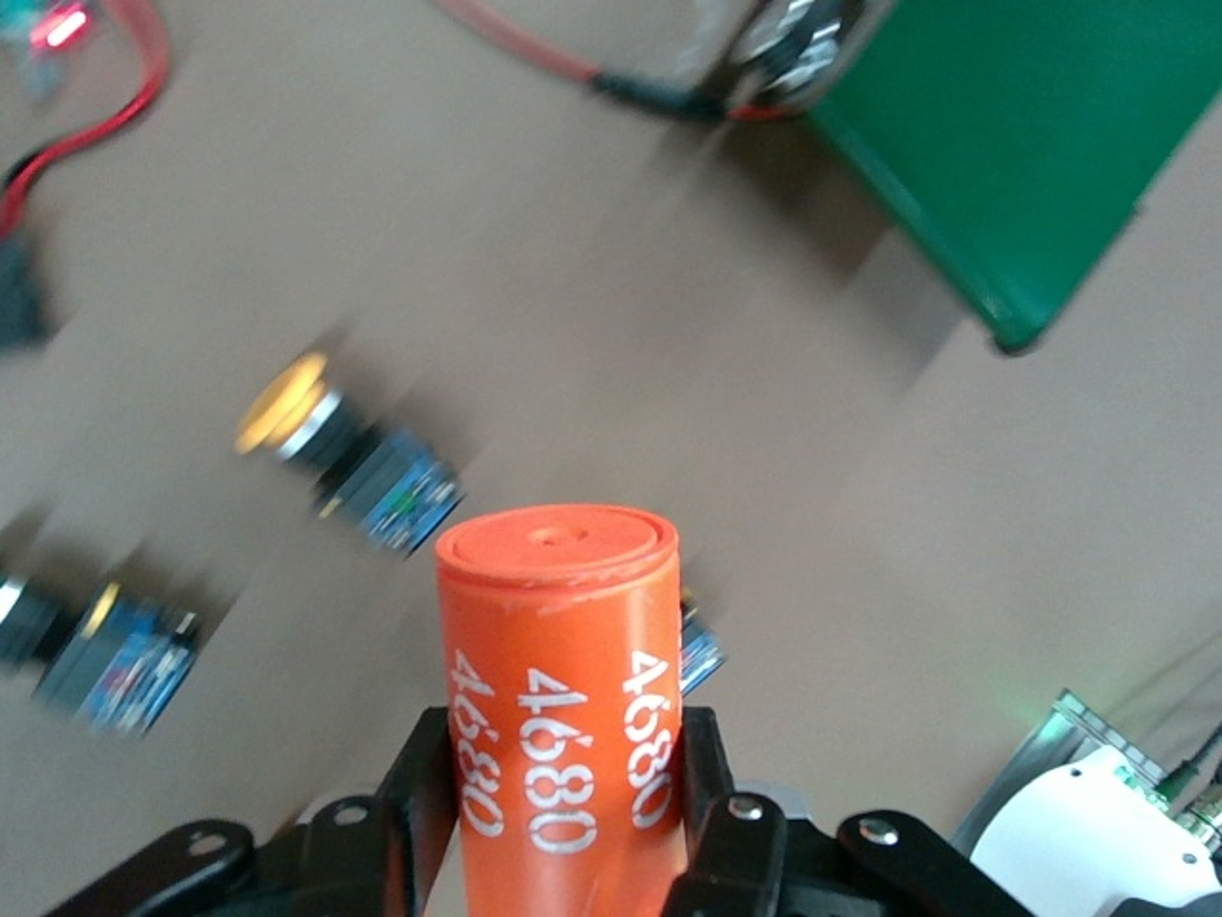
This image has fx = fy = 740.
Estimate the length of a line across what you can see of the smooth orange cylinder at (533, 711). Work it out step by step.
Actual size ≈ 4.3 cm
Edges: (449, 714), (682, 708)
Size in the image = √((682 - 449)² + (714 - 708)²) = 233 px
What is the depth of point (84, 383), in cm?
25.9
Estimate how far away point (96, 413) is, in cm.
26.4
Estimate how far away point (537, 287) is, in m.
0.307
